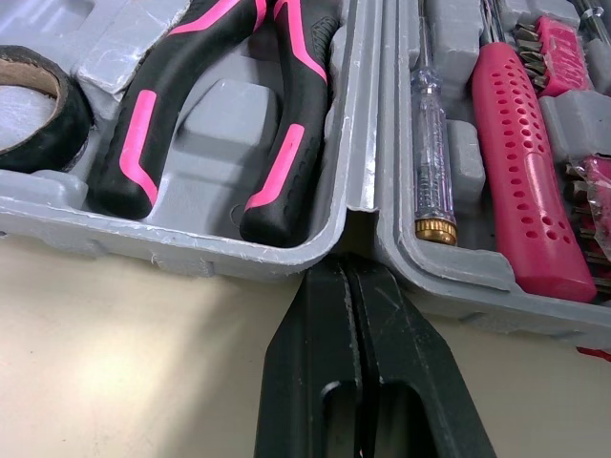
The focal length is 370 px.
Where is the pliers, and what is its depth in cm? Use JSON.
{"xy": [298, 116], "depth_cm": 9.5}
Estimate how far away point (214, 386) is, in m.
0.089
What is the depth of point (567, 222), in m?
0.093
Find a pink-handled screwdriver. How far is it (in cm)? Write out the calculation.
Location: (531, 172)
Opposite edges: (486, 165), (549, 146)
Size in the image = sqrt((549 - 486)**2 + (165 - 146)**2) = 66 px
Physical size ~ 1.8 cm
Depth = focal length * physical size / size in the image = 370 * 1.8 / 66 = 10.1 cm
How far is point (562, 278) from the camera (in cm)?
8.2
